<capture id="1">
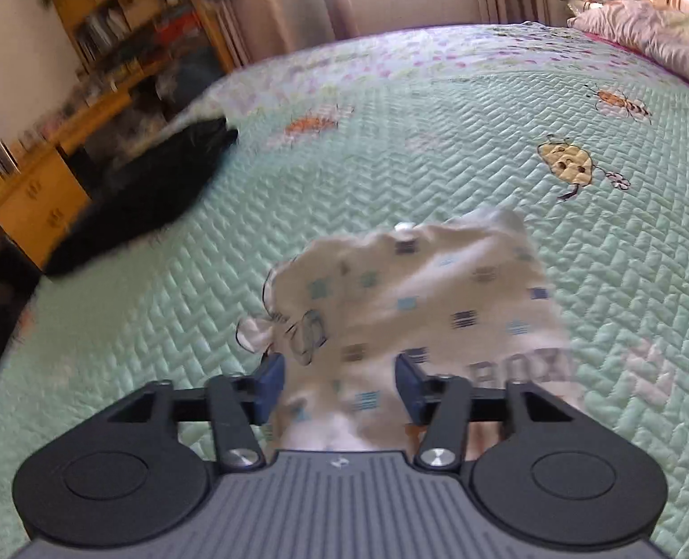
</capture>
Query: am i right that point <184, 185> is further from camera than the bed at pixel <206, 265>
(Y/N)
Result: Y
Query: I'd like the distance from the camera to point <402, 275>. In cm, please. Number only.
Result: 20.4
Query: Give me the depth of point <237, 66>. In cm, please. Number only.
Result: 164.7
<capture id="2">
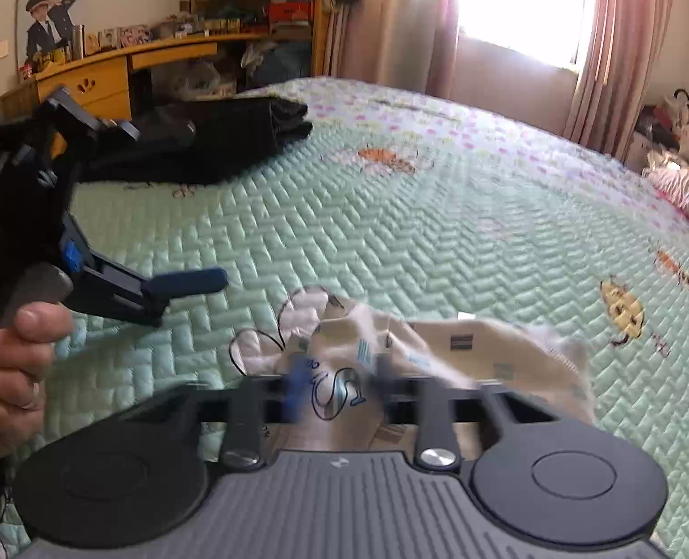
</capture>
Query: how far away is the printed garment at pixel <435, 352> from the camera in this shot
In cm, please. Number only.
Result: 16.6
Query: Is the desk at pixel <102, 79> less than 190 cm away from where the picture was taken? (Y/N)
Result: Y
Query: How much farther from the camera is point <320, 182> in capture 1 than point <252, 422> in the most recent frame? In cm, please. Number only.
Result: 30.5
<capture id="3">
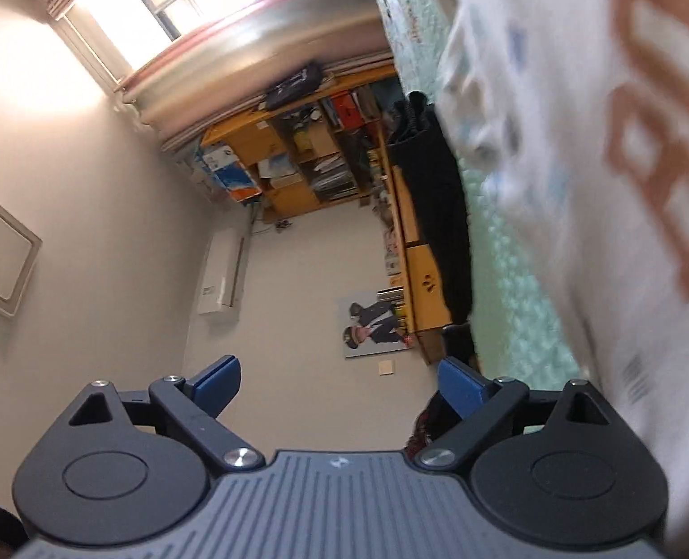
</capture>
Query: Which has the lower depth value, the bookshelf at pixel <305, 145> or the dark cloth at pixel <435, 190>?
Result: dark cloth
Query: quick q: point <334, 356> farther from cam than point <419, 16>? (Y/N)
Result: Y
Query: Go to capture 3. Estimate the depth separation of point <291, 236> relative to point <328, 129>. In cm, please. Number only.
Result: 61.6
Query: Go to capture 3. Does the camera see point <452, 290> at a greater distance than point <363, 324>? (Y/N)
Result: N
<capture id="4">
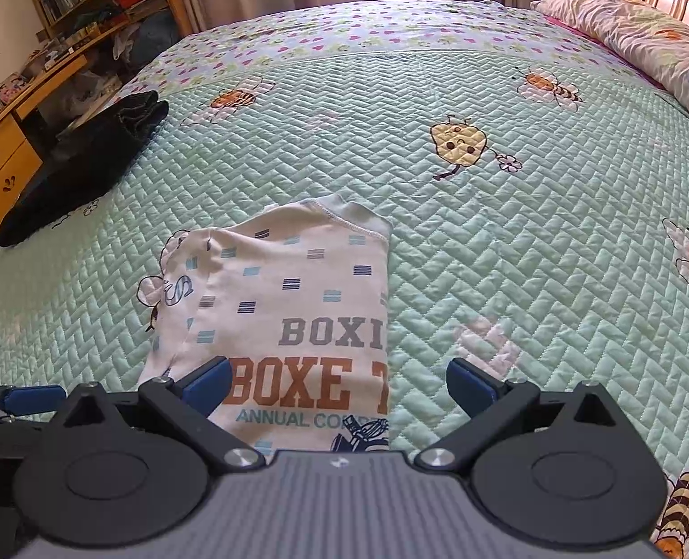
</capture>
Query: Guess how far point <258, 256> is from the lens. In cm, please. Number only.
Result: 26.4
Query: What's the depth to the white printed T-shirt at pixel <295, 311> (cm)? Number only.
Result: 23.0
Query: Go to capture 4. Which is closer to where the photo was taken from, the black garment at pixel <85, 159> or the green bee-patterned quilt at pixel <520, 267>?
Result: green bee-patterned quilt
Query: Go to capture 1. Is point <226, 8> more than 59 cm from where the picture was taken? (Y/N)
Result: Y
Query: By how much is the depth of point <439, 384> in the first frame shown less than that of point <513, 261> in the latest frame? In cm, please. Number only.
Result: 16.6
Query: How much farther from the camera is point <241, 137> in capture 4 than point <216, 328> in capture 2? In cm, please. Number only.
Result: 20.7
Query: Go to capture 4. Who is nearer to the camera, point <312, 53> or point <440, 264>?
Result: point <440, 264>
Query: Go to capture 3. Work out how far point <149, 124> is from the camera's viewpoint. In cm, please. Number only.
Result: 225.0
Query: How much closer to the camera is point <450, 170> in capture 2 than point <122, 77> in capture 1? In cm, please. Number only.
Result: 83.6
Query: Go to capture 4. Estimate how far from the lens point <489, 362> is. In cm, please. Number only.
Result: 21.4
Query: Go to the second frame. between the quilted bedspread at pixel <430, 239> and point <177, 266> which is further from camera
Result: quilted bedspread at pixel <430, 239>
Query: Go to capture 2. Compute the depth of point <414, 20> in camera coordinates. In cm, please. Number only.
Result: 152.7
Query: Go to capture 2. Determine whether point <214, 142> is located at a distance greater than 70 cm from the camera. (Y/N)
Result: N
